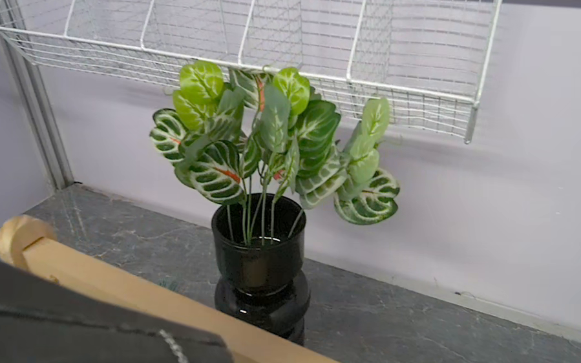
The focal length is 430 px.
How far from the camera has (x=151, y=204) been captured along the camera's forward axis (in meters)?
0.796

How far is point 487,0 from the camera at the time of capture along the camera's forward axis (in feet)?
1.445

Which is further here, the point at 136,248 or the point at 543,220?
the point at 136,248

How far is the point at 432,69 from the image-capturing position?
490 millimetres

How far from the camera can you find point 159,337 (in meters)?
0.090

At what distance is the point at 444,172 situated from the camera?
0.540 meters

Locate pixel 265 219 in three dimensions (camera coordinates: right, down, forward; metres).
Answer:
(-0.025, 0.038, 0.444)

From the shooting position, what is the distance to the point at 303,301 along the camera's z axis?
454mm

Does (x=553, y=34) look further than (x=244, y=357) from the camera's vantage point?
Yes

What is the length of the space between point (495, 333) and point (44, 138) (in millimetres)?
805

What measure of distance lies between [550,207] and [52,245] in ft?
1.656

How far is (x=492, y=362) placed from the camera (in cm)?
49.2

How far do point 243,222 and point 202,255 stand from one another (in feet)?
0.886

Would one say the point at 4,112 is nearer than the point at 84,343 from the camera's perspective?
No

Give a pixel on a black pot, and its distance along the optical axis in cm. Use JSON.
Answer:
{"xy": [260, 259], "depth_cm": 39.3}

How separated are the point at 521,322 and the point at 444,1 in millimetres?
381

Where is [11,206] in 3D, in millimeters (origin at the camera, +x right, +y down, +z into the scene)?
(-497, 45, 792)

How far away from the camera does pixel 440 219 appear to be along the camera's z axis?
1.853 ft

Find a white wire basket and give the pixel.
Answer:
(253, 17)
